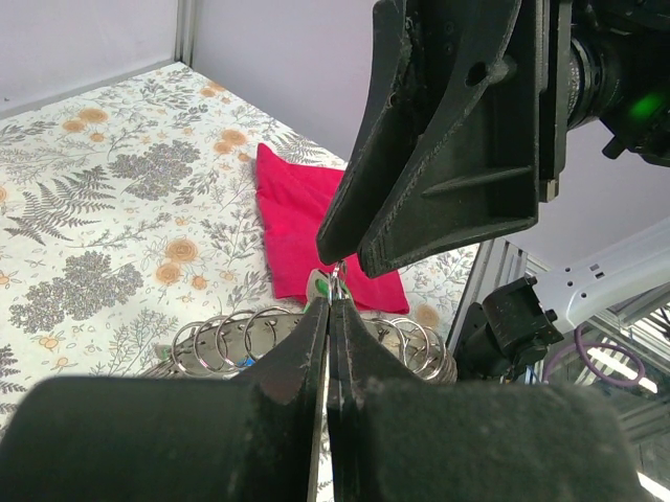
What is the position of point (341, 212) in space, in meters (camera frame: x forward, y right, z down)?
(0.165, 0.002, -0.018)

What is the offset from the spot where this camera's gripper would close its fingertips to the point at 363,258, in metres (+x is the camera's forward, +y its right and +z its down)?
(-0.006, 0.013, -0.018)

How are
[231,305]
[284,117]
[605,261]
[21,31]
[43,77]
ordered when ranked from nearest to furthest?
[605,261] < [231,305] < [21,31] < [43,77] < [284,117]

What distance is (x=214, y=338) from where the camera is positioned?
474 millimetres

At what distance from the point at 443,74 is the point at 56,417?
17.8cm

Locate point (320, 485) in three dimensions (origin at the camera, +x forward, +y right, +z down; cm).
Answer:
(8.5, -0.4, 4.8)

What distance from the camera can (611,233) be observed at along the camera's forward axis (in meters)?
0.71

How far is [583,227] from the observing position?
28.62 inches

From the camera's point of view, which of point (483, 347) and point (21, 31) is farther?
point (21, 31)

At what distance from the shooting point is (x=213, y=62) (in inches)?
33.63

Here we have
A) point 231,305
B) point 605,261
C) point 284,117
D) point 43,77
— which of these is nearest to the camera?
point 605,261

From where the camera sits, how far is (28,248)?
46.3cm

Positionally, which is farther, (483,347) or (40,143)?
(40,143)

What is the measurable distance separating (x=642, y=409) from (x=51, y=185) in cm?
92.1

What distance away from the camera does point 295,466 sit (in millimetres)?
55

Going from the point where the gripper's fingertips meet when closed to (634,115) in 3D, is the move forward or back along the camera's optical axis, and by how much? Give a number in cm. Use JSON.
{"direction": "forward", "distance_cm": 5.5}

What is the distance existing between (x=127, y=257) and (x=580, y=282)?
530mm

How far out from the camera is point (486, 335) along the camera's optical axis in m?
0.52

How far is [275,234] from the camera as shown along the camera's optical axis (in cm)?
58.4

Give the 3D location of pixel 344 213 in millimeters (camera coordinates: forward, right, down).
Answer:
(166, 3, -17)

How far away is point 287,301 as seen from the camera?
53.5cm

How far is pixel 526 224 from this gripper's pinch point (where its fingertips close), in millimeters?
88

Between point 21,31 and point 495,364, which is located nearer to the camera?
point 495,364

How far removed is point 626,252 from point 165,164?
0.62 m

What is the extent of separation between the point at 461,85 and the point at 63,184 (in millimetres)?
568

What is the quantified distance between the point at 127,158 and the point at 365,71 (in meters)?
0.43

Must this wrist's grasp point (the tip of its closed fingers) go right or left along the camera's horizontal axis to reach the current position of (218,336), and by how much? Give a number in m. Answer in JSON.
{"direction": "left", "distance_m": 0.132}
